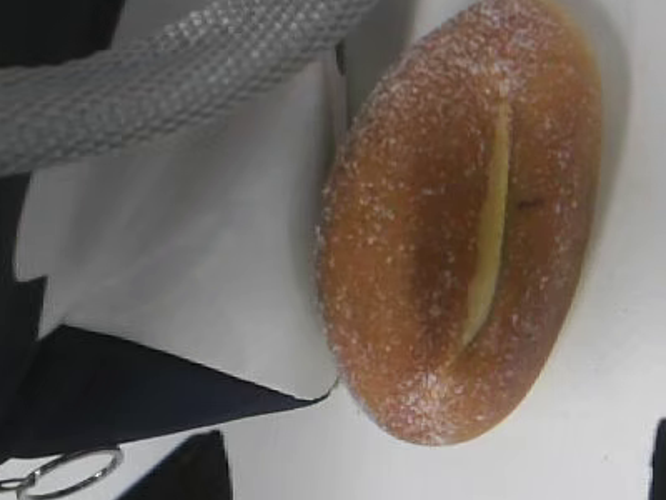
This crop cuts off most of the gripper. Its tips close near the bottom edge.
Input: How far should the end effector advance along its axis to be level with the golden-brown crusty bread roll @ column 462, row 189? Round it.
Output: Around 8 cm to go.
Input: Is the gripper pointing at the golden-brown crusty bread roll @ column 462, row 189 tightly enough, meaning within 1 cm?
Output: no
